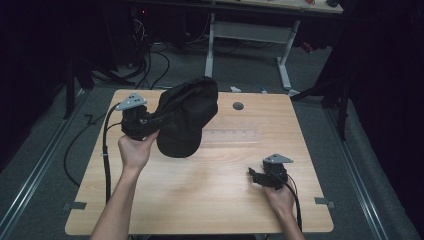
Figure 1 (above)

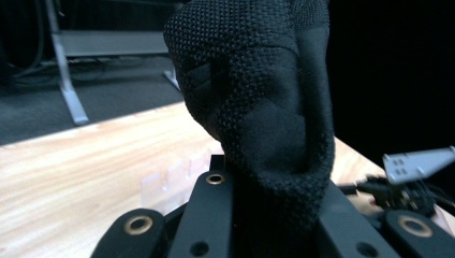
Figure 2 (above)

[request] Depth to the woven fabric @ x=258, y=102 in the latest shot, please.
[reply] 2.8 in
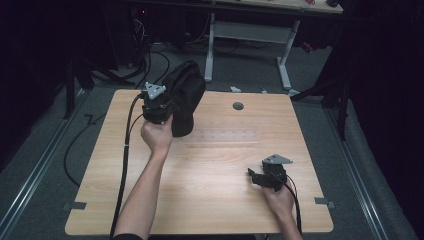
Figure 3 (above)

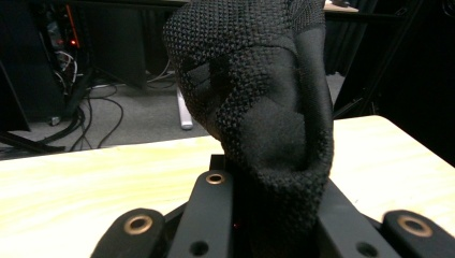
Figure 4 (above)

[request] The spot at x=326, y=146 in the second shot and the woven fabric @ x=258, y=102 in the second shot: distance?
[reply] 1.0 in
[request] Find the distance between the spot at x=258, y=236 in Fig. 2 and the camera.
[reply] 2.9 in
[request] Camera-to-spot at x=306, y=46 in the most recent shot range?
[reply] 2.8 in
